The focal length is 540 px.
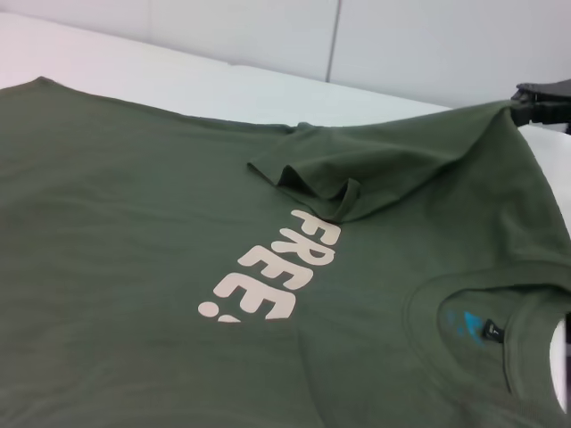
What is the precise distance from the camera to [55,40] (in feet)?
3.324

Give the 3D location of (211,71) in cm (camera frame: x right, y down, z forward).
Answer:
(-11.9, -25.2, 94.0)

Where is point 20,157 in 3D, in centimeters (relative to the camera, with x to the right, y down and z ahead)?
(-25.9, -6.0, 54.7)

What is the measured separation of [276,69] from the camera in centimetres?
99.2

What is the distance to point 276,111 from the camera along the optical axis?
0.774 metres

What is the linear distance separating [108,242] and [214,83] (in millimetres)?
500

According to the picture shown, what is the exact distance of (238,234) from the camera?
466 mm

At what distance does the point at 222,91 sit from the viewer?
83.7 centimetres

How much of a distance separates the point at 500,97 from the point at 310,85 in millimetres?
303

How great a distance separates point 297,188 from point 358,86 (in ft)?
1.534

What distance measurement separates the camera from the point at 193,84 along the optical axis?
856mm

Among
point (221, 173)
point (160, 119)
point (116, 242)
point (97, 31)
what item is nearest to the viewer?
point (116, 242)

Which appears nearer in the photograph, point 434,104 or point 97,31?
point 434,104

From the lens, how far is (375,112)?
81.4 centimetres

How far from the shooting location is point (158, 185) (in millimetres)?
525

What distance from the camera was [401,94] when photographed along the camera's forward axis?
919 millimetres

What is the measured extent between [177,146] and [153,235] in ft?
0.597

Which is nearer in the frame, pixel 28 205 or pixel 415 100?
pixel 28 205

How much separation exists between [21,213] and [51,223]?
0.027 meters

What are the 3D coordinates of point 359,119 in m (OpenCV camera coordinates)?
(0.113, -0.139, 0.774)

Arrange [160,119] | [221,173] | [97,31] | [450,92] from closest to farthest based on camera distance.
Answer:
[221,173] → [160,119] → [450,92] → [97,31]

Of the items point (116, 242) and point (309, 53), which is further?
point (309, 53)

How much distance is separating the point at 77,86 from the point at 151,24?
340 millimetres
